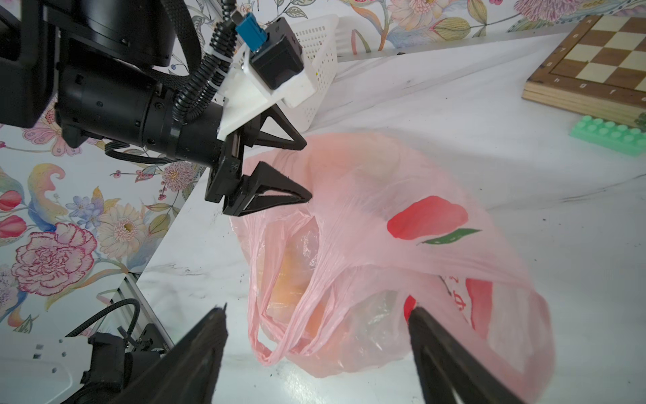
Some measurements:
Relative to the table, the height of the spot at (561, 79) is 0.030 m.
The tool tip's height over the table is 0.242 m.
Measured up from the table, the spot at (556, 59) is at 0.029 m.
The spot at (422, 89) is 0.000 m above the table.
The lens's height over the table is 0.338 m.
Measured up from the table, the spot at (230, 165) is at 0.237 m.
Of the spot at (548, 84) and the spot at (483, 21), the spot at (548, 84) is higher.
